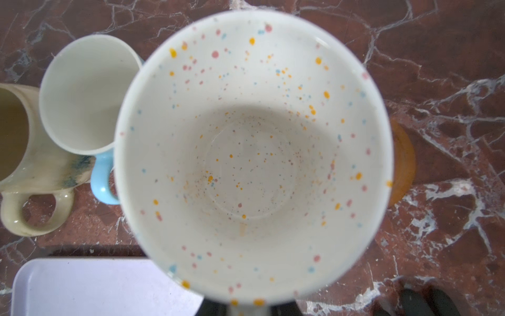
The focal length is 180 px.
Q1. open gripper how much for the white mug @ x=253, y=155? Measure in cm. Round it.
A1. Around 9 cm.

